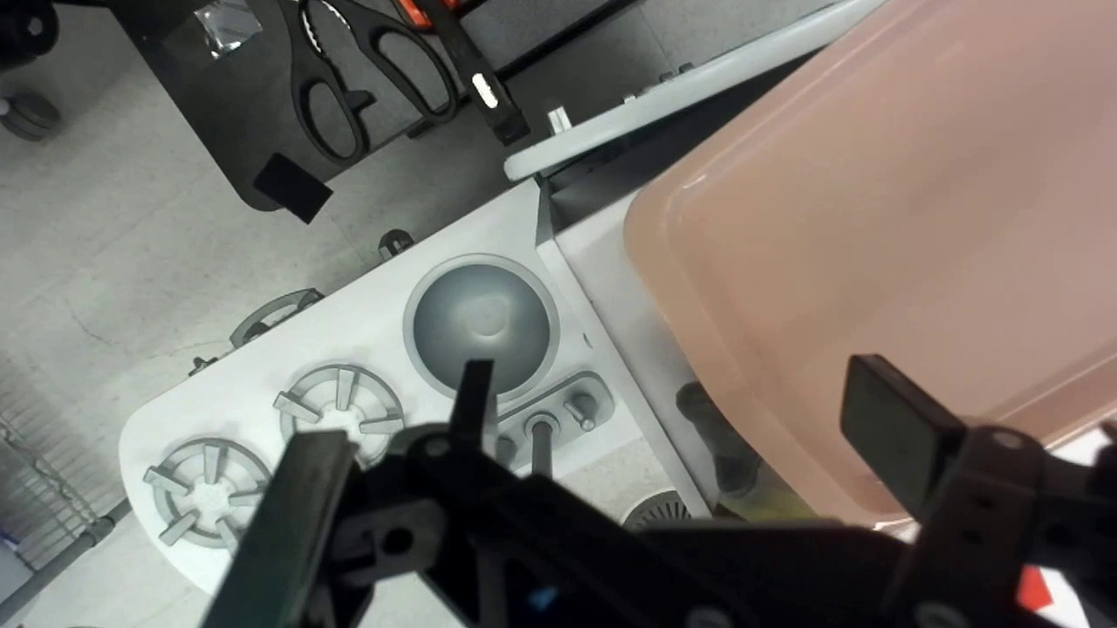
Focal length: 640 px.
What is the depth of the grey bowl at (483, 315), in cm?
66.5
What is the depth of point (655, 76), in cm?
101.6
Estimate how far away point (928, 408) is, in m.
0.131
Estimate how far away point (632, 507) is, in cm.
120.2
